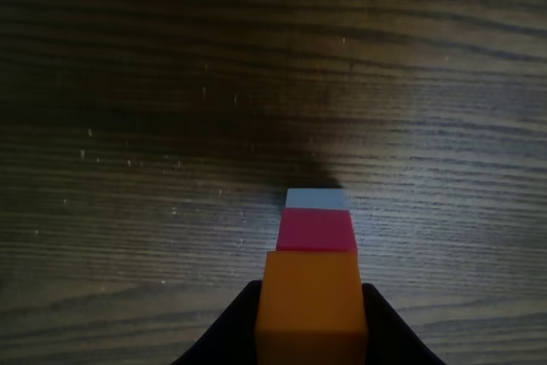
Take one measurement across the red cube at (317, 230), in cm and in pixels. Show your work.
True size ≈ 2.5 cm
Opposite edges: (280, 229), (353, 231)
Size in pixels = sqrt((353 - 280)^2 + (231 - 229)^2) = 73 px
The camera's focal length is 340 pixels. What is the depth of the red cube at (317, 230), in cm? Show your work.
Distance = focal length * true size / size in pixels = 340 * 2.5 / 73 = 11.6 cm
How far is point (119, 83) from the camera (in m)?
0.14
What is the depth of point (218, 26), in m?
0.13
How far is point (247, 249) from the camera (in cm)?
16.6
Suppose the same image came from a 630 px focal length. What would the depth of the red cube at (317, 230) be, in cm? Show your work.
Distance = focal length * true size / size in pixels = 630 * 2.5 / 73 = 21.6 cm
